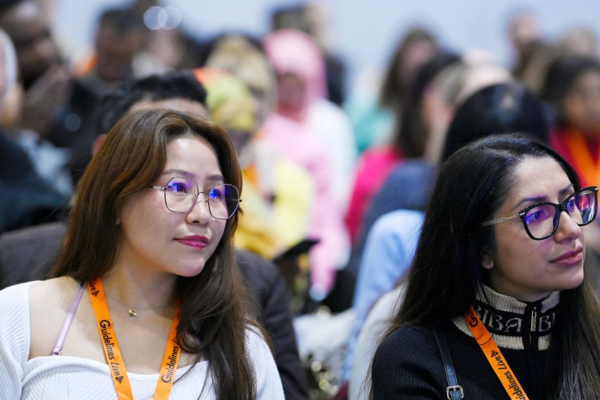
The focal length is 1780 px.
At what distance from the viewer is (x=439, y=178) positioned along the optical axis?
192 inches

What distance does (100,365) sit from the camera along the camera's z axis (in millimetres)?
4209

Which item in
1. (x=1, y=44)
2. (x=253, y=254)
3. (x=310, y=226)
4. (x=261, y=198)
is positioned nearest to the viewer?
(x=253, y=254)

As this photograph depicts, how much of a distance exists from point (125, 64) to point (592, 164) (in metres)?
3.56

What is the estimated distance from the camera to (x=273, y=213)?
347 inches

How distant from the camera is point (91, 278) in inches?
178

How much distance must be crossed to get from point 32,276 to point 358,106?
9450 millimetres

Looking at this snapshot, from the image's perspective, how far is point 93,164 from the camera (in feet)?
14.9

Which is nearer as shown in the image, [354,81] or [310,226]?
[310,226]

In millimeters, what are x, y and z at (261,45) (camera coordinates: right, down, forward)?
(-239, -970, 11168)

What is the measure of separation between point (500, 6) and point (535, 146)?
45.0ft

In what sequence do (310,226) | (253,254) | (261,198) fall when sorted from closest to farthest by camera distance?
(253,254) → (261,198) → (310,226)

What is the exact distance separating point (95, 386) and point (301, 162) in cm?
684

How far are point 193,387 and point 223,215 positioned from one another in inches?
17.6

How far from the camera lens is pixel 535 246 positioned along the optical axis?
453cm

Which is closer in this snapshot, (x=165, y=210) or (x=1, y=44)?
(x=165, y=210)

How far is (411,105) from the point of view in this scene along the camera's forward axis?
9.80 m

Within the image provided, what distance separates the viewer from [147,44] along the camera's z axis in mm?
12965

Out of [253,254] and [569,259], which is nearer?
[569,259]

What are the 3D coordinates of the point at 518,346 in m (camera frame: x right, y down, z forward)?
(0.57, 0.38, 4.61)

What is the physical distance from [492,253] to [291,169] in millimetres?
4702

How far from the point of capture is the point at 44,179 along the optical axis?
734 cm

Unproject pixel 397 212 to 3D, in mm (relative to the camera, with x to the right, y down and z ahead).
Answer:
(369, 48, 6758)
